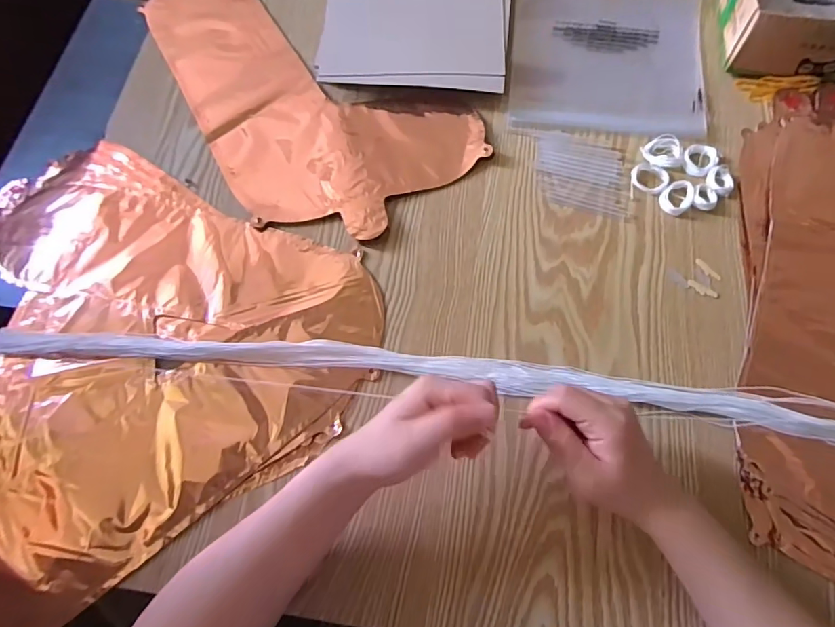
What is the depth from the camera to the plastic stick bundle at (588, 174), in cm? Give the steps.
Opposite edges: (537, 174), (625, 175)
Real span across the view ≈ 8.6 cm
Apparent span = √((625 - 537)² + (175 - 174)²) = 88 px
Focal length ≈ 490 px
Depth = focal length · real span / apparent span = 490 · 8.6 / 88 = 47.9 cm
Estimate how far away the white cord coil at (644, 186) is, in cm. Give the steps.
Opposite edges: (631, 170), (668, 185)
Real span across the view ≈ 3.9 cm
Apparent span = √((668 - 631)² + (185 - 170)²) = 40 px
Depth = focal length · real span / apparent span = 490 · 3.9 / 40 = 47.8 cm
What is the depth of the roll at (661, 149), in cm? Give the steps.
Opposite edges: (640, 151), (682, 151)
Real span across the view ≈ 4.2 cm
Apparent span = 682 - 640 = 42 px
Depth = focal length · real span / apparent span = 490 · 4.2 / 42 = 49.0 cm
